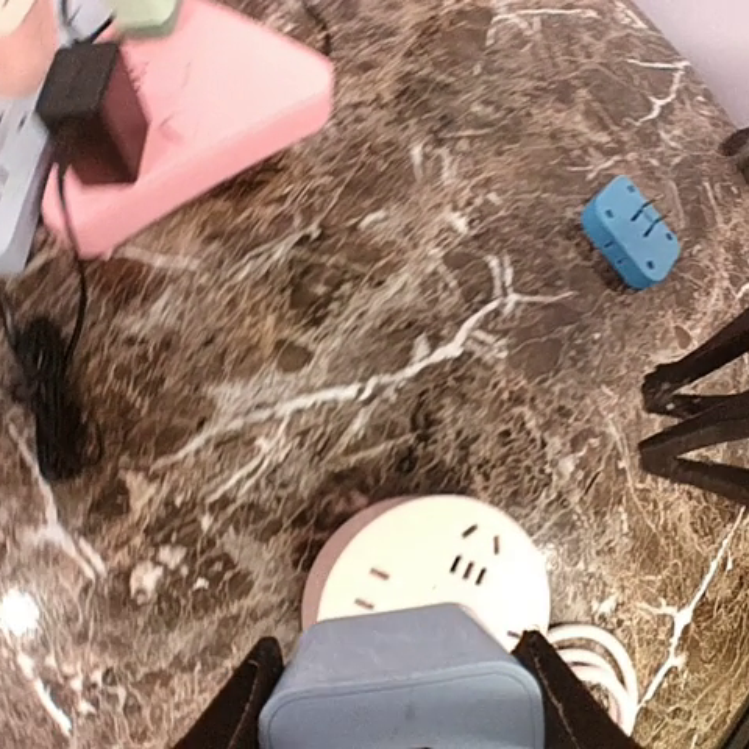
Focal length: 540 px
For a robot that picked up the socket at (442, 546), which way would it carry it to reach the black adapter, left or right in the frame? left
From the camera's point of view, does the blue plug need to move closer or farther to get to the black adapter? closer
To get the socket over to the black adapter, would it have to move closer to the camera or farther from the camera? closer
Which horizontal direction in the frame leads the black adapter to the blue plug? right
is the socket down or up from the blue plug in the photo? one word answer down
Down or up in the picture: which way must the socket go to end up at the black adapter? up
